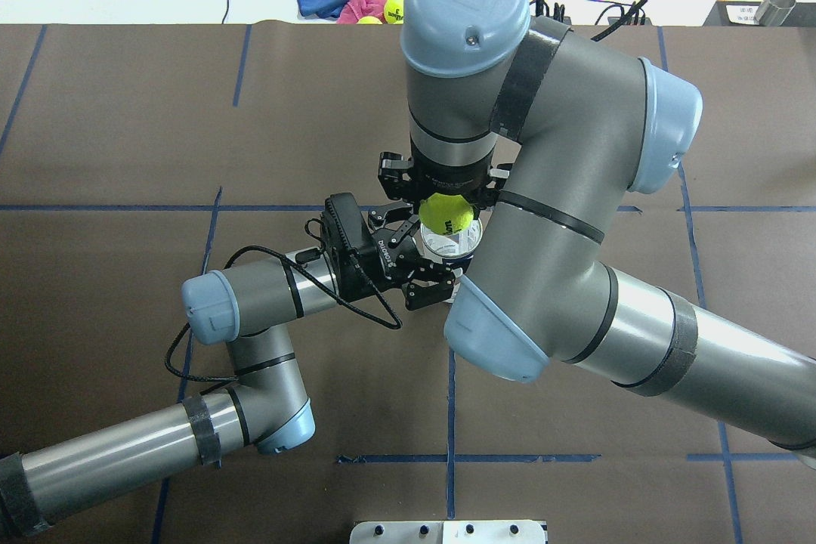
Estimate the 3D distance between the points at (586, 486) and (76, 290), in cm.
83.5
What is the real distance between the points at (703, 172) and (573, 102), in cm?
70.9
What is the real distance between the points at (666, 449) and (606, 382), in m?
0.124
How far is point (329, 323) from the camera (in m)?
0.825
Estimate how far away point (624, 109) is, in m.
0.315
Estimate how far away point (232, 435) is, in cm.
61.1
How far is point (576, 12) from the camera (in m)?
1.196
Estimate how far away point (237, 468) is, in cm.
74.9
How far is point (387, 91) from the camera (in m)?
0.981
